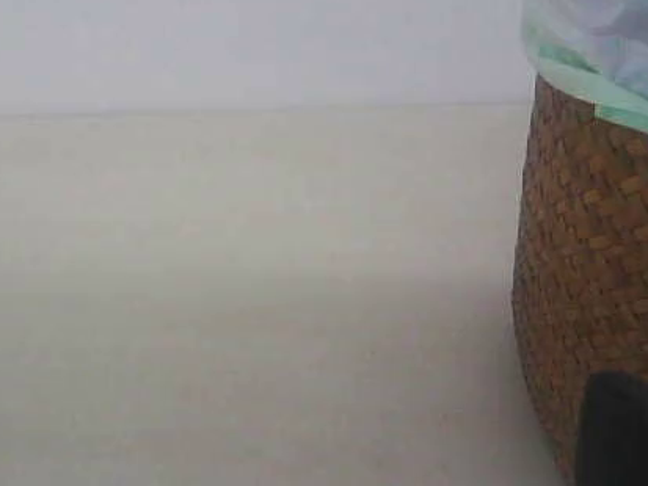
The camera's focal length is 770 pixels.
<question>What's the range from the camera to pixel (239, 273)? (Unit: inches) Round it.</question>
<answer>It's 19 inches away.</answer>
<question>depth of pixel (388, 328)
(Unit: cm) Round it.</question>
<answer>It's 42 centimeters away.</answer>
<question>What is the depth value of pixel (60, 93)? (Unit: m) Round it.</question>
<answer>Around 0.69 meters.</answer>
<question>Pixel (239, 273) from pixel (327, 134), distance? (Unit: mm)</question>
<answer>Just about 210 millimeters.</answer>
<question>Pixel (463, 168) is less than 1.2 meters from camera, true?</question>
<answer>Yes.</answer>
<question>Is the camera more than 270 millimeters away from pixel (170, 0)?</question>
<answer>Yes.</answer>
